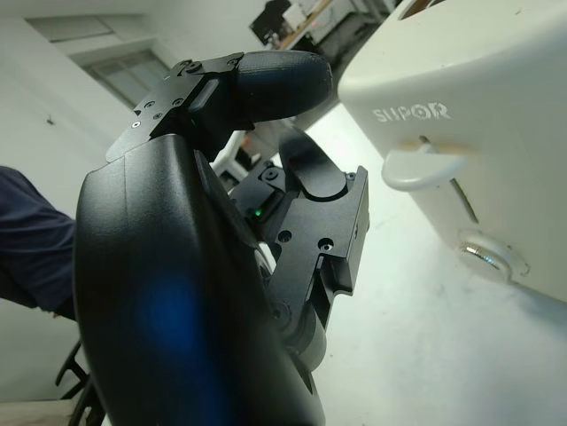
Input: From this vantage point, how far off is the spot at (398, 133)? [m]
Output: About 0.125 m
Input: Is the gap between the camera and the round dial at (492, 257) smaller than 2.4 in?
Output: No
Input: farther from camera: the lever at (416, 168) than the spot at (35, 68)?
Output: No
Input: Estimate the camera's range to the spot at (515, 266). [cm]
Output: About 13.9 cm
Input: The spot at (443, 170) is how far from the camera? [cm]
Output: About 10.3 cm
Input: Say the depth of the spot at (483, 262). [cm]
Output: About 14.4 cm
